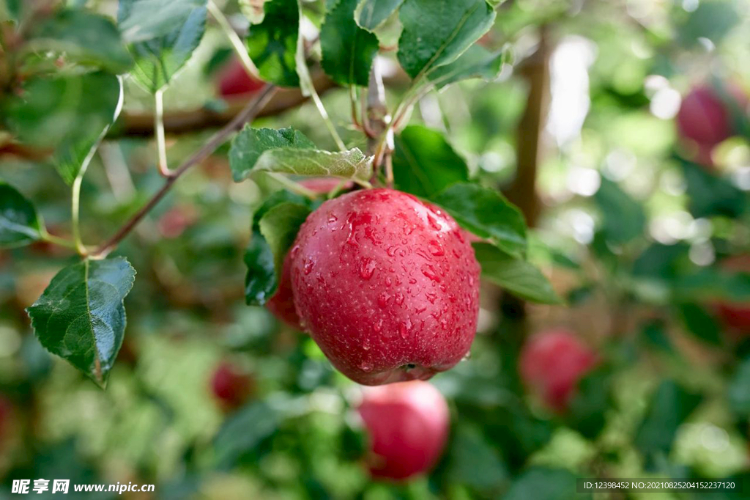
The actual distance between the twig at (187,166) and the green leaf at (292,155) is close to nine centimetres.
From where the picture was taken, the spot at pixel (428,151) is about forty-three centimetres away.
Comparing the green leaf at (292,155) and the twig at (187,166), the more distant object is the twig.
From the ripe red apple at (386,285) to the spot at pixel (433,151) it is ten centimetres.
